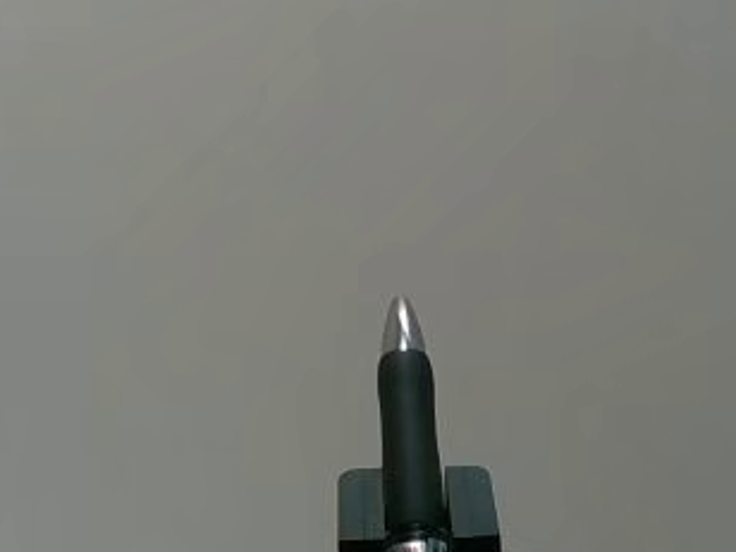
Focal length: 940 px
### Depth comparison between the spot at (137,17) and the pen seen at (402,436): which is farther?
spot at (137,17)

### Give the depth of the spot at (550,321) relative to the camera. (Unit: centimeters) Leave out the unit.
28.6

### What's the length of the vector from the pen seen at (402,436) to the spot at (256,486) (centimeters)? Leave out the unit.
19.4

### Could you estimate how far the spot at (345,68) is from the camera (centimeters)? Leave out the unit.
31.3

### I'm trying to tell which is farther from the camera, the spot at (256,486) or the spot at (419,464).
spot at (256,486)

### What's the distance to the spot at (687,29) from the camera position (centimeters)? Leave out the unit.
26.3

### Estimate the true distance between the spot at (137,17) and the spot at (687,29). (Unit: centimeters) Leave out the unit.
20.0

